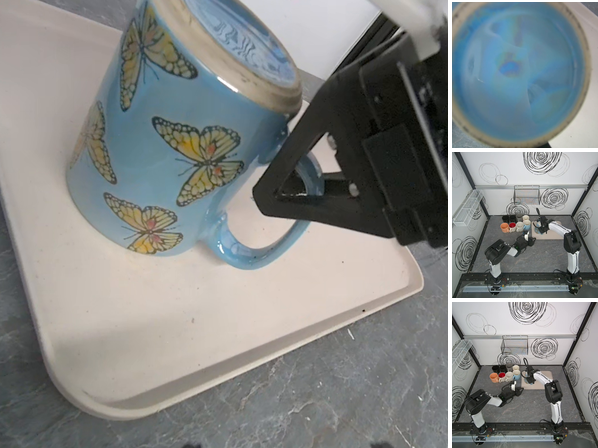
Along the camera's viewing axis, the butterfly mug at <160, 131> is 7 inches out.
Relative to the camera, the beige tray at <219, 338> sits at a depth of 9 inches.
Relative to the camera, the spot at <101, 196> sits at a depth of 8 inches.
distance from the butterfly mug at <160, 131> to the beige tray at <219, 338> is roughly 4 inches
